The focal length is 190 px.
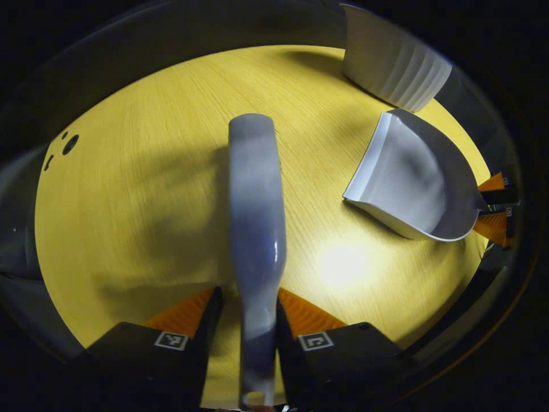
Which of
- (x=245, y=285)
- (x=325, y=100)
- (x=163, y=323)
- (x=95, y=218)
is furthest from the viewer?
(x=325, y=100)

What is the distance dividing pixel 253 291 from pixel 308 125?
19.5 cm

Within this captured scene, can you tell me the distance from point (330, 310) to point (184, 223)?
0.545 ft

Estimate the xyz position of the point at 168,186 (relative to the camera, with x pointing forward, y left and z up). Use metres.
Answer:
(0.161, 0.105, 0.023)

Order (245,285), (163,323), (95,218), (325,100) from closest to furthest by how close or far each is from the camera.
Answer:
(163,323) → (245,285) → (95,218) → (325,100)

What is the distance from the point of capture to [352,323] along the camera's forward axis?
13.6 centimetres

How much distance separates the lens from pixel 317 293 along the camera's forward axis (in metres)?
0.14

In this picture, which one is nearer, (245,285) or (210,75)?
(245,285)

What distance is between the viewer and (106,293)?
4.67 inches

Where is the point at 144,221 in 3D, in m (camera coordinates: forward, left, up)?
(0.149, 0.129, -0.018)

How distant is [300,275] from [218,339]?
0.11 meters

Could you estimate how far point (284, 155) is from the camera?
0.585 ft

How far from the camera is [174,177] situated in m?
0.16

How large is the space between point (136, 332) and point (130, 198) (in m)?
0.16

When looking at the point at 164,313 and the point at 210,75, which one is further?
the point at 210,75

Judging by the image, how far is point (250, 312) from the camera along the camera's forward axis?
3.84 inches

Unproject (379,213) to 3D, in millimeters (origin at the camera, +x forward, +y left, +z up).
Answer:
(156, -102, -8)

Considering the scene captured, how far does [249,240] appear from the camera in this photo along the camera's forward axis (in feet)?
0.35

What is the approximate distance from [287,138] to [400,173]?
144mm

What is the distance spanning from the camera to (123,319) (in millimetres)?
113

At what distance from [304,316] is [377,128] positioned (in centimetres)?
25.3

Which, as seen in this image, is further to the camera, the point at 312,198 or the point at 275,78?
the point at 275,78

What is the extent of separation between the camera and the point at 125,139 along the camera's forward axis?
0.17m
